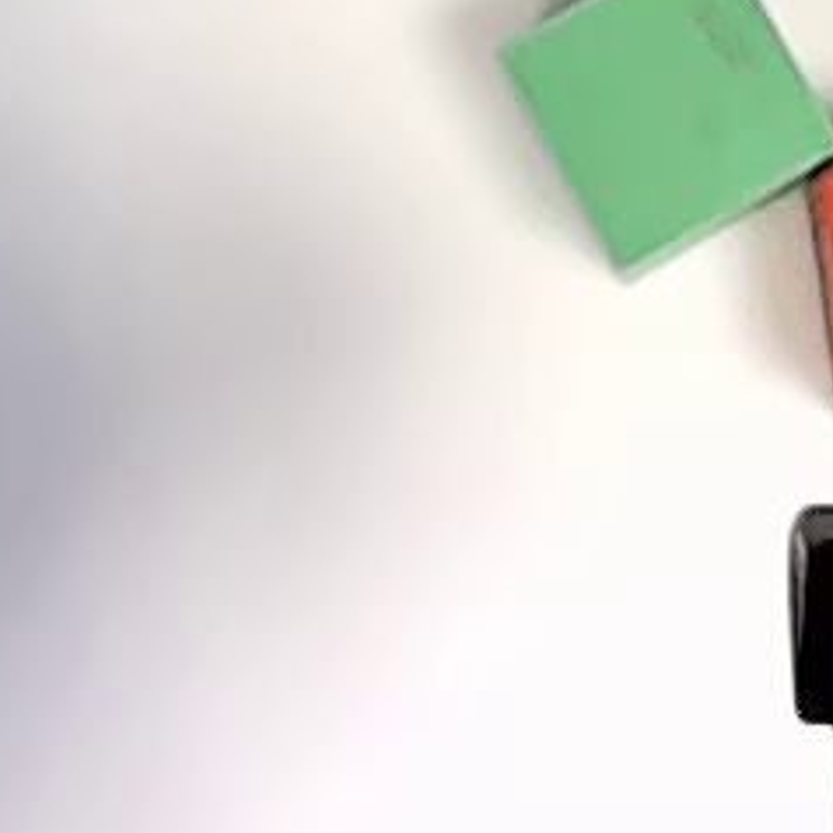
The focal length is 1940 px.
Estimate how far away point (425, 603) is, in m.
0.173
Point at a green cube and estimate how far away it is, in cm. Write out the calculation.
Pixel: (663, 89)
Opposite edges: (559, 163), (778, 39)
Apparent size = sqrt((778 - 559)^2 + (163 - 39)^2) = 252 px
True size ≈ 2.1 cm
Distance from the camera = focal length * true size / apparent size = 1940 * 2.1 / 252 = 16.2 cm
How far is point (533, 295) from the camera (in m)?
0.175
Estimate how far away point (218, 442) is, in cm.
17.3
